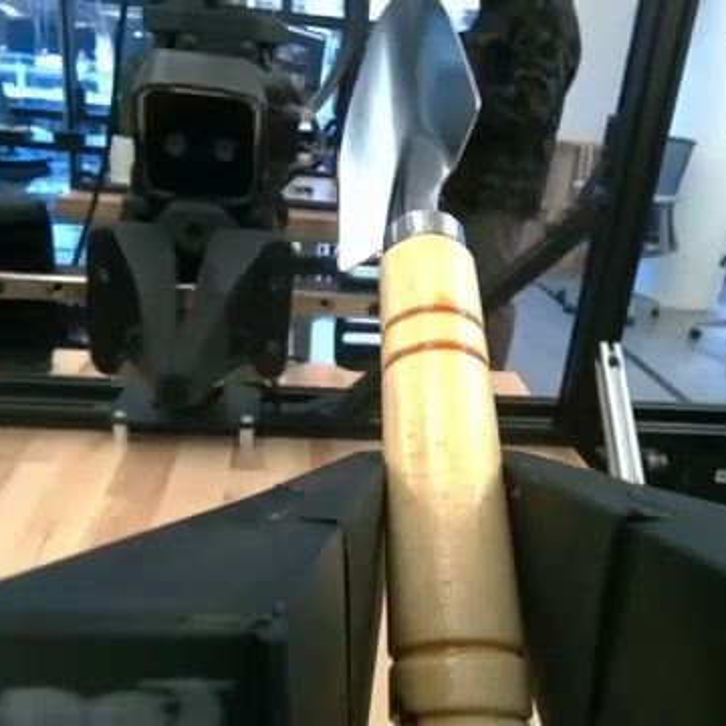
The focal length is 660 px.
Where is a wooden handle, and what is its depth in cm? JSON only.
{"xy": [460, 682], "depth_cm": 7.9}
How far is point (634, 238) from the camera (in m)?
0.549
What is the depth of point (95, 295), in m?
0.228
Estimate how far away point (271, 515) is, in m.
0.070
